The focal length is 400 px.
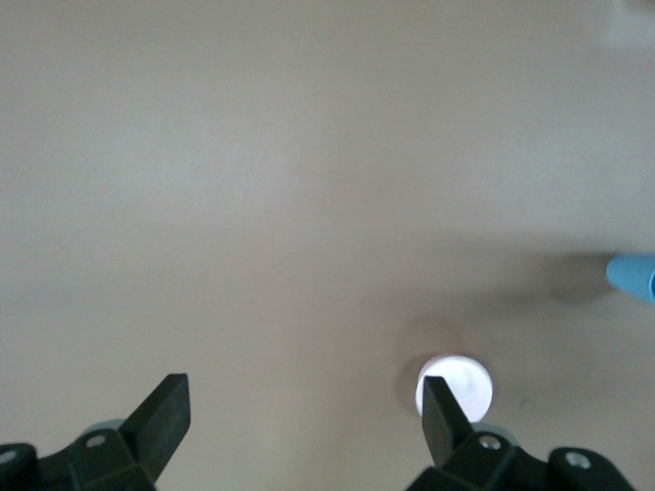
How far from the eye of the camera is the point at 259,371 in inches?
26.12

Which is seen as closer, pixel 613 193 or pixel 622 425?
pixel 613 193

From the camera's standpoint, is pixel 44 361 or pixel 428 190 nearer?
pixel 428 190

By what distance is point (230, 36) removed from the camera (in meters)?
0.60

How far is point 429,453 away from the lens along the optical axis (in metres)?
0.68

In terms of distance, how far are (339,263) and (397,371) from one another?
20.7 centimetres

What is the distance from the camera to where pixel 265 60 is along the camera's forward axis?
602 mm

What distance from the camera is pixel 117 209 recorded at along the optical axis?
63.4 cm

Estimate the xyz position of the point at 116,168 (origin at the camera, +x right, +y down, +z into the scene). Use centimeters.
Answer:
(-34.1, -13.0, 62.6)

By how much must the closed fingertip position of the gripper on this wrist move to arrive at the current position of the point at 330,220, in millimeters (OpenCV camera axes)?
(9, -109, 467)

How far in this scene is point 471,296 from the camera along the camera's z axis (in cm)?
64.2

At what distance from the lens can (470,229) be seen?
2.063 feet

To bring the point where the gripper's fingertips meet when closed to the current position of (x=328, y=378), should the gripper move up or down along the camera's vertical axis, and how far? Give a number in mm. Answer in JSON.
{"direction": "down", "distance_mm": 154}

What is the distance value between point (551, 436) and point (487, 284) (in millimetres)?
290

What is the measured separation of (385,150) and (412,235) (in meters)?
0.14

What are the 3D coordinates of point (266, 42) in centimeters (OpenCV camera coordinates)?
(-9.7, -31.5, 59.9)

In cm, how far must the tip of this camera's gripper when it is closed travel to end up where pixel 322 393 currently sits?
53.3

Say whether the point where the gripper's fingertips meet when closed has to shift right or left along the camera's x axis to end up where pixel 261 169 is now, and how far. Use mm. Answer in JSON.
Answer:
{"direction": "left", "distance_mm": 98}

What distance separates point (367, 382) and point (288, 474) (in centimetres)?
21.8

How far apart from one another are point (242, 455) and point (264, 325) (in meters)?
0.24

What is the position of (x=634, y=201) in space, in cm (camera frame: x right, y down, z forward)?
(47.8, -7.7, 61.9)

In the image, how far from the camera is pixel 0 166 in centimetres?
62.9

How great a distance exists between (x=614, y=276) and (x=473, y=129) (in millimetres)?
317

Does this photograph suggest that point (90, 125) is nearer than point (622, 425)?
Yes

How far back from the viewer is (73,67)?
60.8 cm
